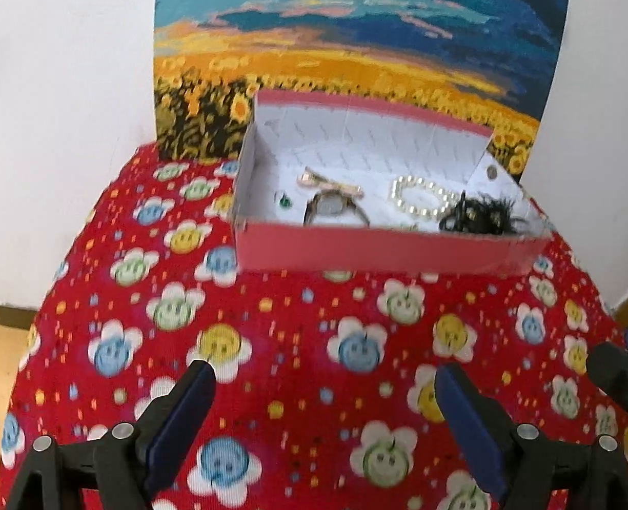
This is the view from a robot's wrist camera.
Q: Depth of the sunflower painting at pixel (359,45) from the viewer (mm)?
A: 286 millimeters
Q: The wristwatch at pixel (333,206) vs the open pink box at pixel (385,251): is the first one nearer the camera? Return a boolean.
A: false
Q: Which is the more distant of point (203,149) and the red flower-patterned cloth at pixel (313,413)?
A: point (203,149)
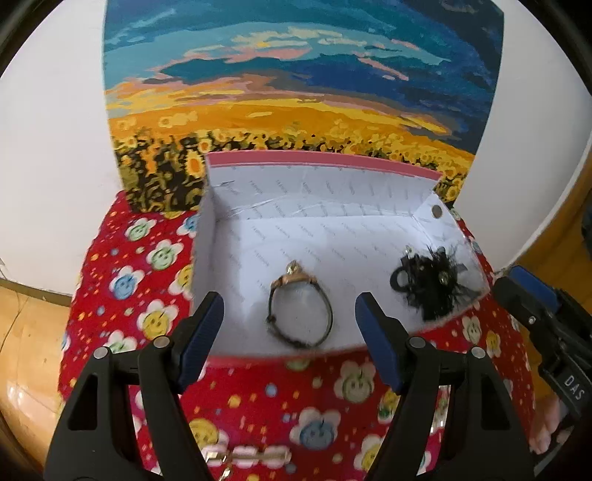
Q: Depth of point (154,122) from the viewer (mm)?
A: 185 millimeters
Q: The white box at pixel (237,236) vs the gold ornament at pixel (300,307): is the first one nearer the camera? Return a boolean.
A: false
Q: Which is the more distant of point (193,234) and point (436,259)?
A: point (193,234)
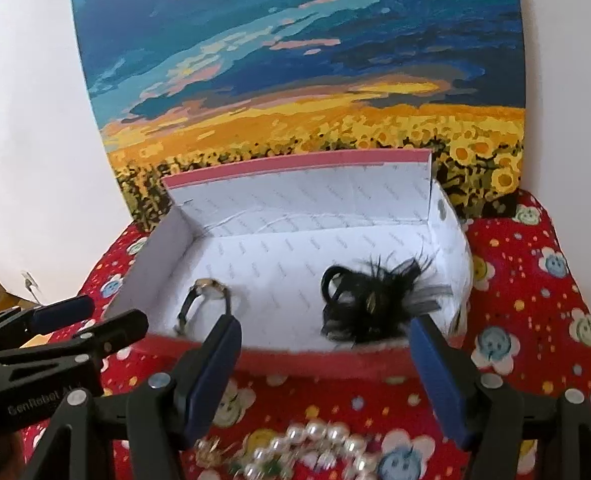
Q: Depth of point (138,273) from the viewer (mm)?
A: 280 millimeters
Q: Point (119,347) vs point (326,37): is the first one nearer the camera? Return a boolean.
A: true
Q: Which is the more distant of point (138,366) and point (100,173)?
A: point (100,173)
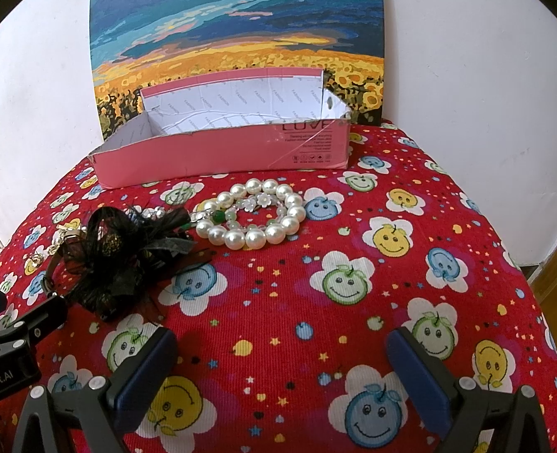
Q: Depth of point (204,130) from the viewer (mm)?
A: 210 millimeters
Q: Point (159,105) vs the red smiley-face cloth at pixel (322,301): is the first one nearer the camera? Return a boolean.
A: false
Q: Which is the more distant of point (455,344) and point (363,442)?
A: point (455,344)
